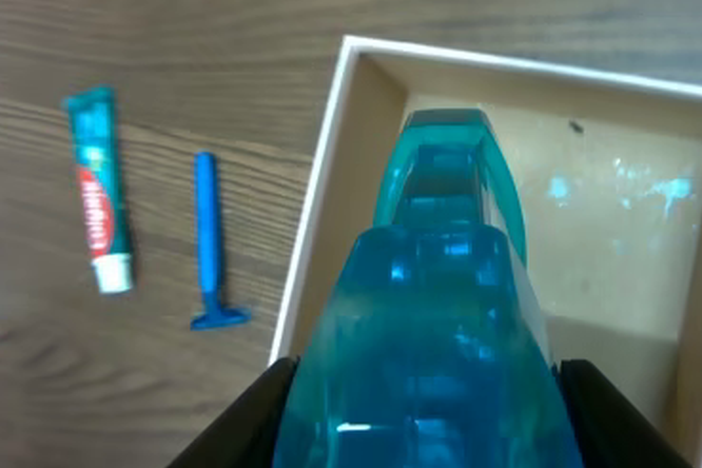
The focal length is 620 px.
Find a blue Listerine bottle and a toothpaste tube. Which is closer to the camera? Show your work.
Blue Listerine bottle: pixel (427, 429), depth ≈ 7.0 cm
Toothpaste tube: pixel (94, 124), depth ≈ 42.9 cm
Comparison: 7.0 < 42.9
Closer to the camera: blue Listerine bottle
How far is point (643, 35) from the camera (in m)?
0.35
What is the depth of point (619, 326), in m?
0.34
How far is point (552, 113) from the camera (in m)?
0.35
